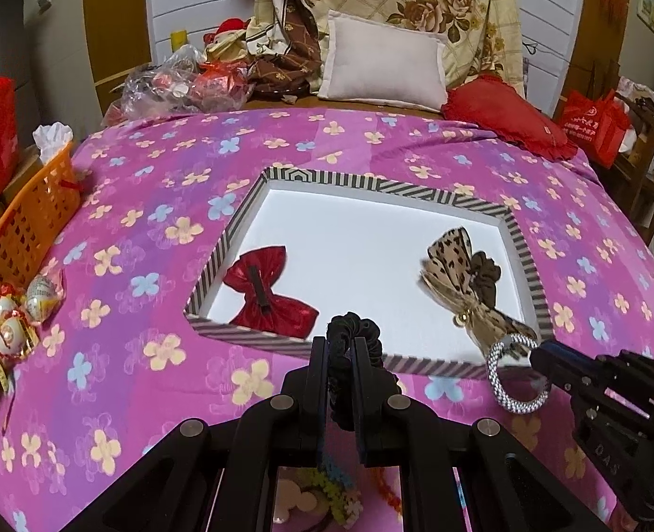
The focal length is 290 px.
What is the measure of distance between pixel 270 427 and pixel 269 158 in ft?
1.46

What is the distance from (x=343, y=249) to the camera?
313mm

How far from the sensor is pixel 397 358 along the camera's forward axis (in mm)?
198

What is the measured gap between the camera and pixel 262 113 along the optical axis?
597 millimetres

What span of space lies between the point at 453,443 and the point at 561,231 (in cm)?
48.5

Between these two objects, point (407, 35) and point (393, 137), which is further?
point (407, 35)

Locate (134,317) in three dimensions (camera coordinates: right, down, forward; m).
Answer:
(-0.198, 0.050, 0.249)

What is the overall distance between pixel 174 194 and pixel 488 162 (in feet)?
1.86

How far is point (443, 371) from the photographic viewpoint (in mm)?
207

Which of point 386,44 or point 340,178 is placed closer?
point 340,178

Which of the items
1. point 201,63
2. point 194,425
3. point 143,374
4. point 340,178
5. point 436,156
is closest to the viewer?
point 194,425

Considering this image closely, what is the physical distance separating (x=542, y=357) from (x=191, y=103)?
914 mm

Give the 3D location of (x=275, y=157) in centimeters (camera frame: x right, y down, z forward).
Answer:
(-8.5, -17.9, 45.2)

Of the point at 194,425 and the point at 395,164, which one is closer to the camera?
the point at 194,425

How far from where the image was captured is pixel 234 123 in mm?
561

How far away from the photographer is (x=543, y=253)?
330 millimetres

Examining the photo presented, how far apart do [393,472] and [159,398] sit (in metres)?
0.20

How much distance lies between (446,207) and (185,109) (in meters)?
0.72

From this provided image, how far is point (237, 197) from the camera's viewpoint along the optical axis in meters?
0.36

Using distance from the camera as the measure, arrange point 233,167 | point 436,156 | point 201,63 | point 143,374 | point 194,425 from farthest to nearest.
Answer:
point 201,63
point 436,156
point 233,167
point 143,374
point 194,425

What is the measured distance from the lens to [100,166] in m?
0.44

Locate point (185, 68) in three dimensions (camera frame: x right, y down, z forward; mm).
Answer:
(-441, -614, 676)

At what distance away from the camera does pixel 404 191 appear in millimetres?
349
